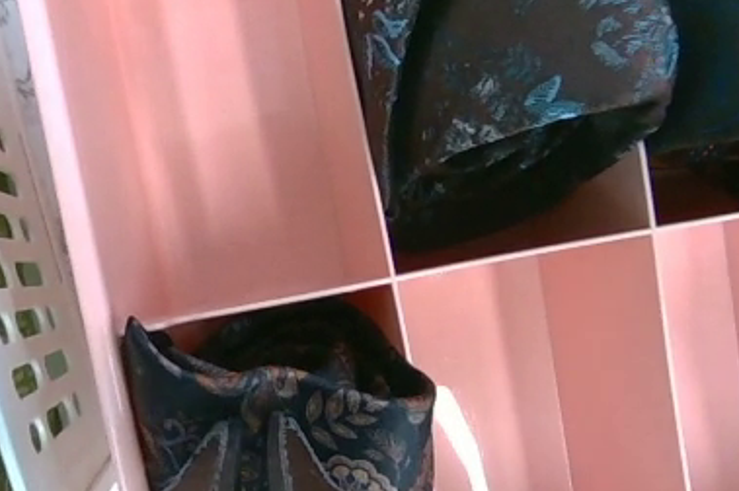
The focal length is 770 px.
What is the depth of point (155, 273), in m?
0.211
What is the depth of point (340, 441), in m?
0.146
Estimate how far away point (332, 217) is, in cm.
22.6
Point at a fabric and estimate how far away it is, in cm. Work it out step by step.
Pixel: (533, 61)
Endpoints: (355, 71), (665, 7)
Span in the image = √((665 - 355)² + (71 - 7)²) = 317 px
Actual span ≈ 5.7 cm
Depth = focal length × actual span / span in the image = 770 × 5.7 / 317 = 13.8 cm
